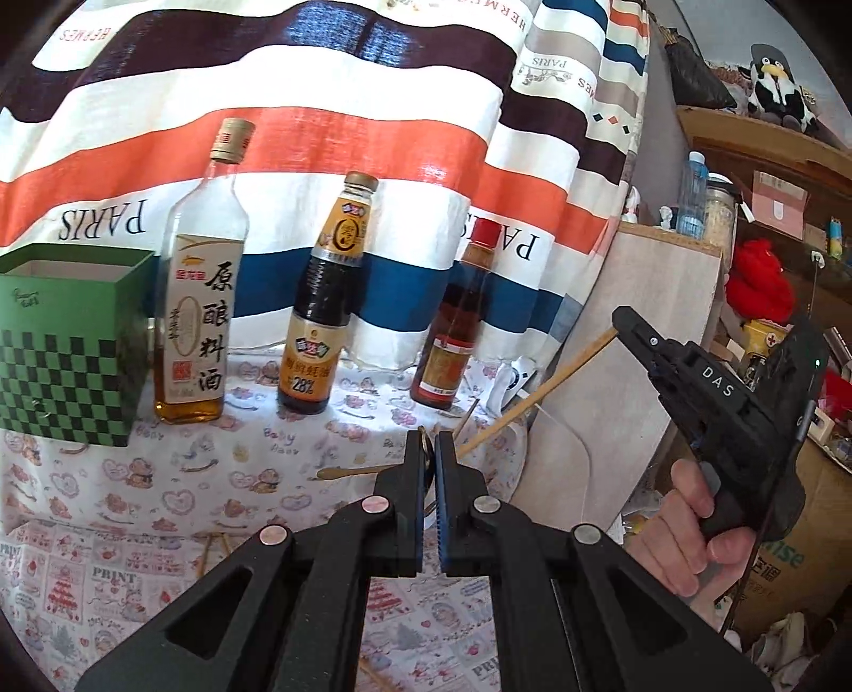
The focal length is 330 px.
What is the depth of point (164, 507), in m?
0.218
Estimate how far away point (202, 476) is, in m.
0.240
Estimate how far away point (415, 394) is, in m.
0.444
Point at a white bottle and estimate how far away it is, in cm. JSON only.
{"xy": [208, 224], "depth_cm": 19.0}
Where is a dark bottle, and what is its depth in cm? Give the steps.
Location: (453, 330)
Opposite edges: (429, 405), (491, 219)
Apparent span = sqrt((491 - 429)^2 + (405 - 219)^2) = 196 px
True span: about 25.6 cm
Depth = focal length * true span / apparent span = 330 * 25.6 / 196 = 43.1 cm
